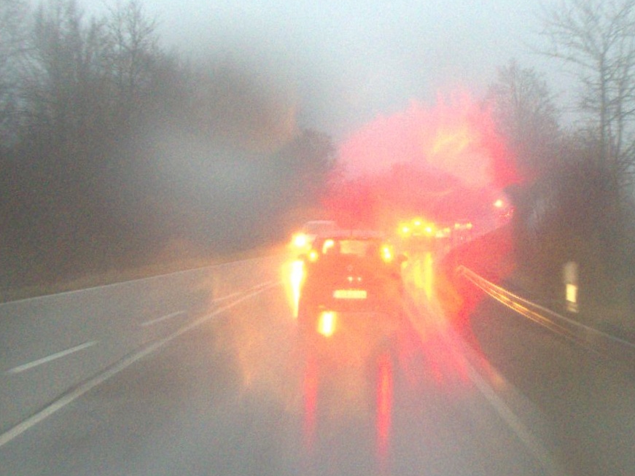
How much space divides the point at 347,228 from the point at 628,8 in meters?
13.5

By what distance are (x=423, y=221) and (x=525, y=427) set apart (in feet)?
185

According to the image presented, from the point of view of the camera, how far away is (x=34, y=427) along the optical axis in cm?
895

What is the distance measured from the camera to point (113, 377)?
1199cm

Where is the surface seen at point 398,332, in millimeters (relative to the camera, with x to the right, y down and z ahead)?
(1186, 1311, 17225)

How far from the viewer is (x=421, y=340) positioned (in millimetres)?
17233

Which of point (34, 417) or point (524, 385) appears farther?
point (524, 385)

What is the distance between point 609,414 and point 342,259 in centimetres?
832

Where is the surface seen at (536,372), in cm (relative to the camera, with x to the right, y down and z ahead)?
(240, 139, 1277)

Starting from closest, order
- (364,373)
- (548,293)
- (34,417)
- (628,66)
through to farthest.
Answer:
(34,417), (548,293), (364,373), (628,66)

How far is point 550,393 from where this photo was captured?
35.8 feet

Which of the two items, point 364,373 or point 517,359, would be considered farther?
point 364,373

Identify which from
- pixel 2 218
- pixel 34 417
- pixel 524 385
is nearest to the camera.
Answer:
pixel 34 417

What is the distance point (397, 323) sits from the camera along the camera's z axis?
17.3 meters

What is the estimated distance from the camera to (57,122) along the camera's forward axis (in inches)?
1912

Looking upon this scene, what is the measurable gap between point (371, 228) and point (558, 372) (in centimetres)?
544

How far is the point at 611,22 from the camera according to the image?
29503 mm

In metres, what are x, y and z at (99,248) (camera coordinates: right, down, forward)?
(-8.10, 0.38, 44.15)

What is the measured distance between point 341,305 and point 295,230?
47273 millimetres

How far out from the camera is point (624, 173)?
100ft

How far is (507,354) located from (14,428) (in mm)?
6605

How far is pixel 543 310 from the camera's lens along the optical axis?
43.3 ft

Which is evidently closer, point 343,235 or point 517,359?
point 517,359
